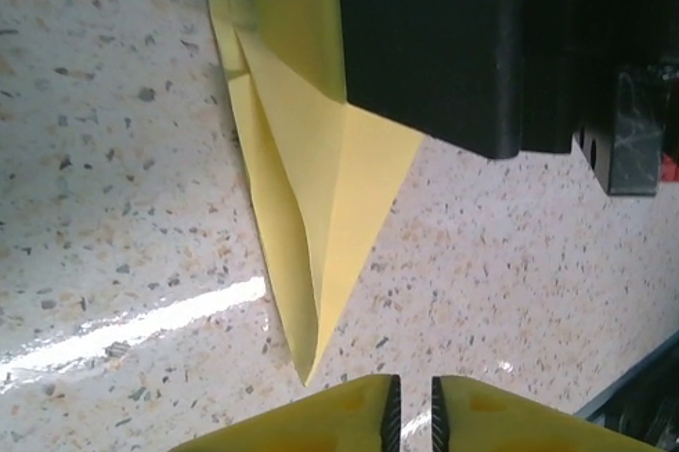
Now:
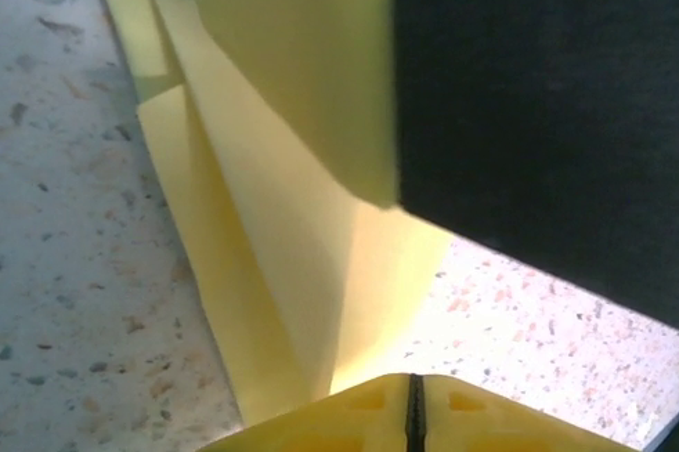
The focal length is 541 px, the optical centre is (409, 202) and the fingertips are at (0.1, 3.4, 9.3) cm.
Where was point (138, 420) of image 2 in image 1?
[212, 268]
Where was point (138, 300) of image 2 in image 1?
[215, 195]
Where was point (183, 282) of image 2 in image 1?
[239, 187]
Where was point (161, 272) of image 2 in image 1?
[228, 179]
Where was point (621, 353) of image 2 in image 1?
[551, 306]
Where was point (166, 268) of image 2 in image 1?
[231, 177]
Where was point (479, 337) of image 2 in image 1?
[426, 263]
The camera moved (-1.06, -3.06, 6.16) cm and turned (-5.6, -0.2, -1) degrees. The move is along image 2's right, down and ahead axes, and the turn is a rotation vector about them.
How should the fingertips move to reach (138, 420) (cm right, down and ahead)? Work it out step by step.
Match in image 1: (212, 268)
Lens distortion: small
With the camera's turn undone = (212, 268) rotated by (5.6, 0.2, 1) degrees = (215, 211)
Disparity in y = 211 - 420 = -209 px
Pixels from centre = 211 - 202 = 9 px
Depth = (focal length · move down - pixels from centre · move ahead) / disparity = (541 · (-3.06) - 9 · 6.16) / (-209) = (-1655.46 - 55.44) / (-209) = -1710.9 / (-209) = 8.2 cm
Right of the camera = (x - centre x) · depth / focal length = (138 - 409) · 8.2 / 541 = -4.1 cm
Down from the camera = (y - centre y) · depth / focal length = (420 - 202) · 8.2 / 541 = 3.3 cm
Offset = (right, down, depth) - fingertips = (-4.1, 3.3, 8.2) - (0.1, 3.4, 9.3) = (-4.2, -0.1, -1.1) cm
Between the fingers? maybe
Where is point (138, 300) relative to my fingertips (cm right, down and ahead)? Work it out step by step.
Match in image 1: (215, 195)
Lens distortion: small
With the camera's turn undone = (215, 195) rotated by (5.6, 0.2, 1) degrees = (217, 139)
Disparity in y = 139 - 300 = -161 px
Pixels from centre = 139 - 202 = -63 px
Depth = (focal length · move down - pixels from centre · move ahead) / disparity = (541 · (-3.06) - (-63) · 6.16) / (-161) = (-1655.46 - (-388.08)) / (-161) = -1267.38 / (-161) = 7.9 cm
Right of the camera = (x - centre x) · depth / focal length = (138 - 409) · 7.9 / 541 = -4.0 cm
Down from the camera = (y - centre y) · depth / focal length = (300 - 202) · 7.9 / 541 = 1.4 cm
Offset = (right, down, depth) - fingertips = (-4.0, 1.4, 7.9) - (0.1, 3.4, 9.3) = (-4.1, -2.0, -1.4) cm
Between the fingers? no
